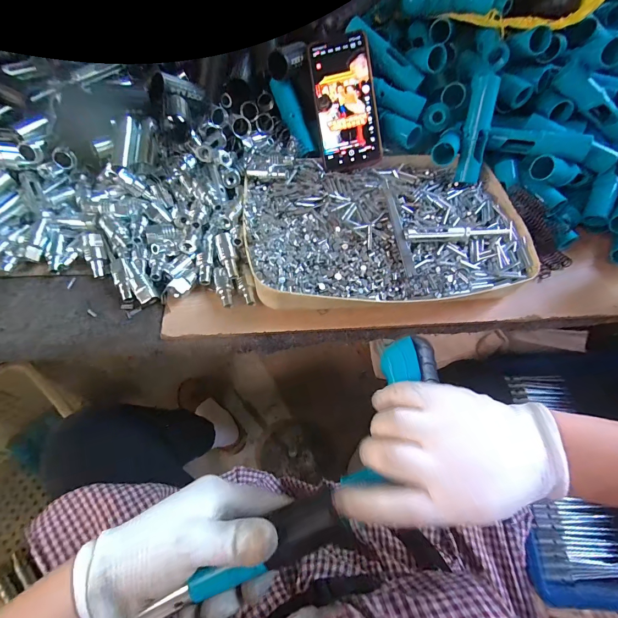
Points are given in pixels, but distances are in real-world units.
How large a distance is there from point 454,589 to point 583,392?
1.784ft

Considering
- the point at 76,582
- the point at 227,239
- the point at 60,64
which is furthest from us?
the point at 60,64

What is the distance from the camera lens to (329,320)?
37.6 centimetres

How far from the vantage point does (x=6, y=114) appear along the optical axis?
0.425 meters

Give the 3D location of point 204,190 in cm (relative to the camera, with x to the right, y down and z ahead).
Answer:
(-12.5, -14.1, 39.1)

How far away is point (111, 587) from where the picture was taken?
20.4 centimetres

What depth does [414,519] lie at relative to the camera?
0.646 feet

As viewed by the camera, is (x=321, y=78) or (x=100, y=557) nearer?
(x=100, y=557)

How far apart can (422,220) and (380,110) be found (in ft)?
0.566

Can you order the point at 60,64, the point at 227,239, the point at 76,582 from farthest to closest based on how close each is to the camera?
the point at 60,64 → the point at 227,239 → the point at 76,582

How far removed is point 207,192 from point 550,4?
0.523 m

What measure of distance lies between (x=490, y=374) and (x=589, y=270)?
0.198 m

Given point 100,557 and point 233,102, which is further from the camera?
point 233,102

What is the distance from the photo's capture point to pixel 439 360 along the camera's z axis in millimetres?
746

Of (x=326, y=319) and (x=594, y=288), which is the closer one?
(x=326, y=319)

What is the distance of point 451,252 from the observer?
0.386 m

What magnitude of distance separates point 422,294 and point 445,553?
0.967ft

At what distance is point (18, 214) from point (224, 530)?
0.443 meters

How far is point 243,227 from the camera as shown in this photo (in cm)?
37.4

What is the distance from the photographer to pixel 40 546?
0.329 m

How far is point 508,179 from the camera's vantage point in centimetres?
44.0

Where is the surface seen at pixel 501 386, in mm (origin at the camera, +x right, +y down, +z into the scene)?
(304, 122, 516)

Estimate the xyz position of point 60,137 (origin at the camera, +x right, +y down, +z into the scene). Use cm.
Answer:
(-31.4, -21.7, 41.5)
